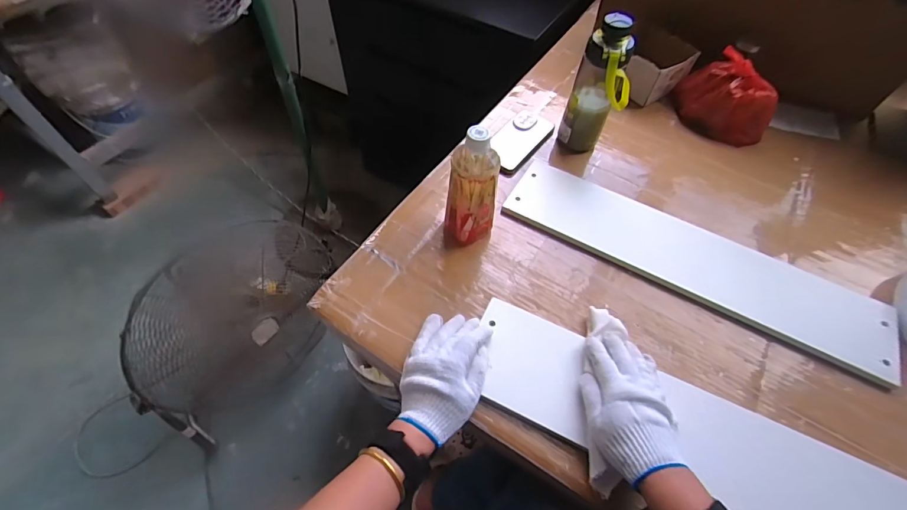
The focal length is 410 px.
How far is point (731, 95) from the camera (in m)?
0.748
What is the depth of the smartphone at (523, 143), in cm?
75.5
